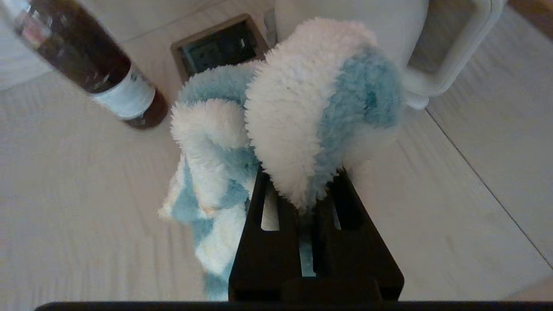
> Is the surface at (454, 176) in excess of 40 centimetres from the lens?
no
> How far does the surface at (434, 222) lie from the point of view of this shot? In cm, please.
29.8
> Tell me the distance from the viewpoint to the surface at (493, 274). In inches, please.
10.7
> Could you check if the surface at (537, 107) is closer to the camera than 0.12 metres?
no
